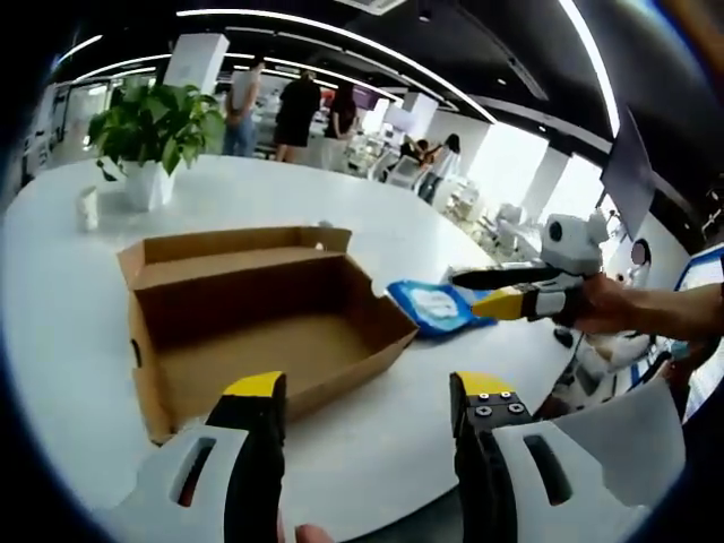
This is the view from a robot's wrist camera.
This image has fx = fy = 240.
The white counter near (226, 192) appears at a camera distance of 0.56 metres.
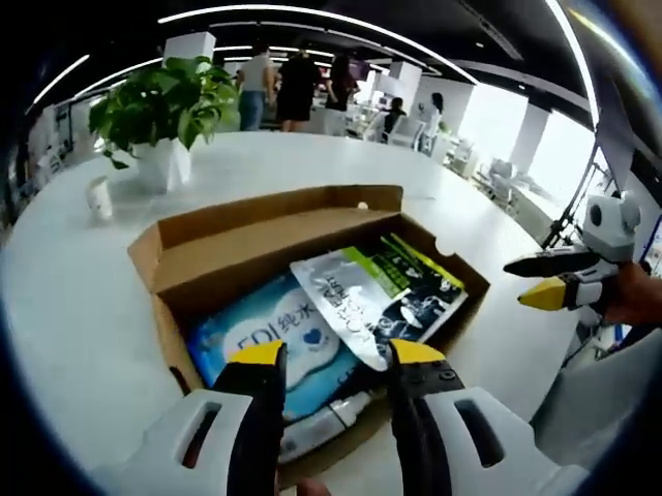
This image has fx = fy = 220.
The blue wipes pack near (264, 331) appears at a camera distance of 0.17 metres.
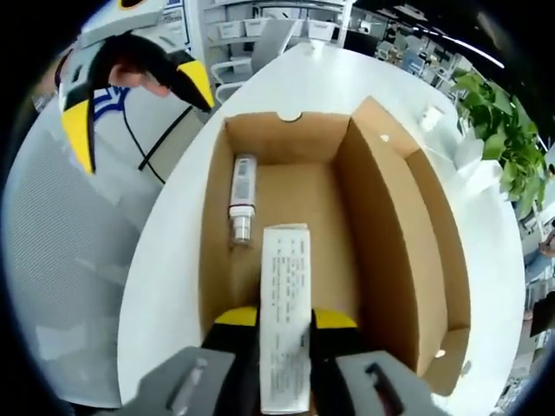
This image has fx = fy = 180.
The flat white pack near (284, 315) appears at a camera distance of 0.09 metres.
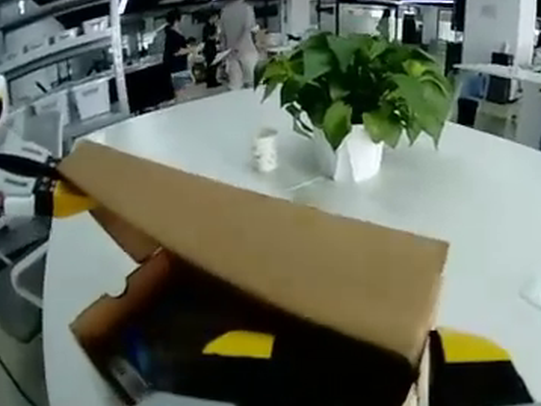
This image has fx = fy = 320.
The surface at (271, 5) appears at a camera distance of 5.64 metres.
